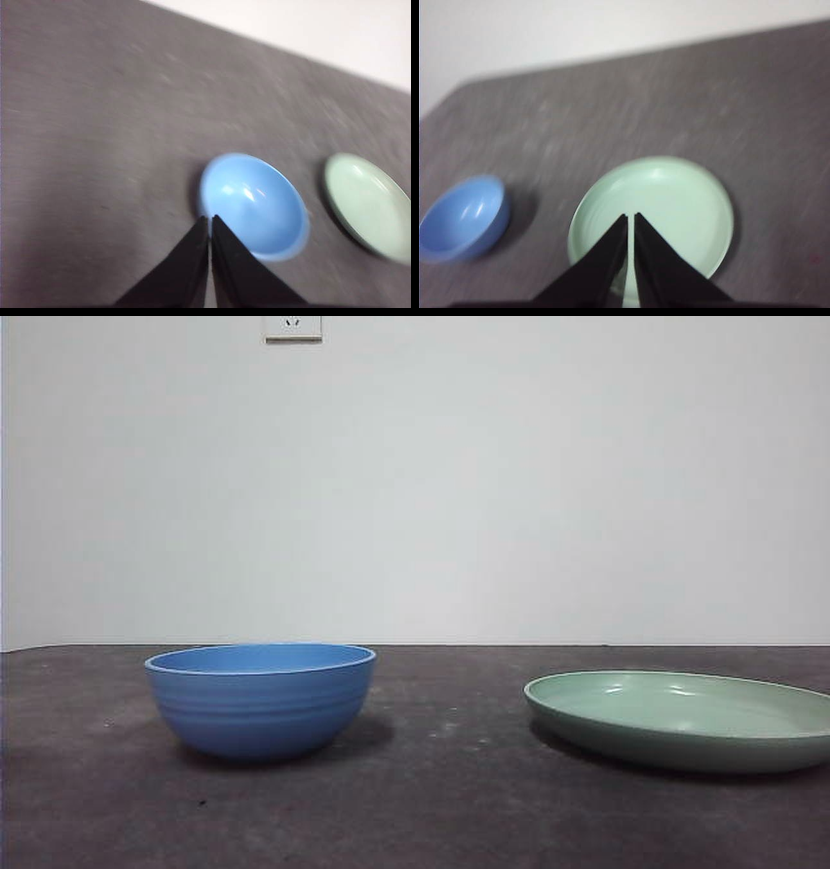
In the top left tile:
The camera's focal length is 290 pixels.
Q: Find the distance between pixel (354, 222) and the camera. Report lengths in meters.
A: The depth is 0.464m.
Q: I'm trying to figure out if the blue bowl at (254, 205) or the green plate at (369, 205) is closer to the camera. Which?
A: the blue bowl
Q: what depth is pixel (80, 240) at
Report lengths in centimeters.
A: The camera is 28.5cm from pixel (80, 240).
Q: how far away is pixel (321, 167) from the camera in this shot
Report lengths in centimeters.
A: It's 52.8cm away.
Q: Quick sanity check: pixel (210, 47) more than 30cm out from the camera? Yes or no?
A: yes
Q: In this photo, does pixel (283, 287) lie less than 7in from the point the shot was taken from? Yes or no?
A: yes
